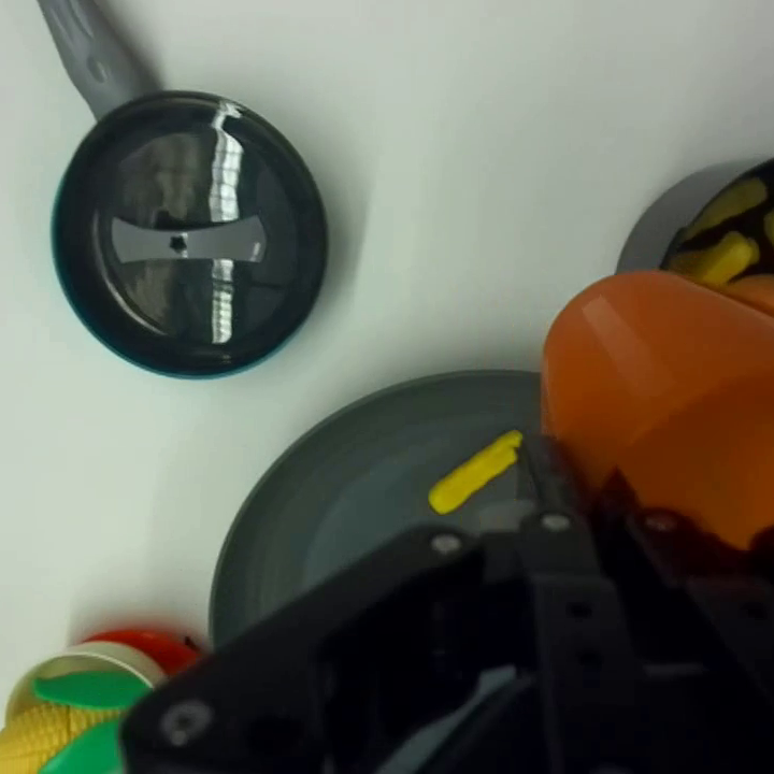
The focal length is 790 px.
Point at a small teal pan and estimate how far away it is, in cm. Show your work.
Location: (188, 216)
Opposite edges: (59, 192), (311, 178)
Size in the image = sqrt((311 - 59)**2 + (192 - 178)**2) = 252 px
Actual size ~ 10.6 cm
Distance = focal length * actual size / size in the image = 790 * 10.6 / 252 = 33.2 cm
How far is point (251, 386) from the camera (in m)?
0.371
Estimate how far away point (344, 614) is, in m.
0.104
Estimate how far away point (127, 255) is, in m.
0.329
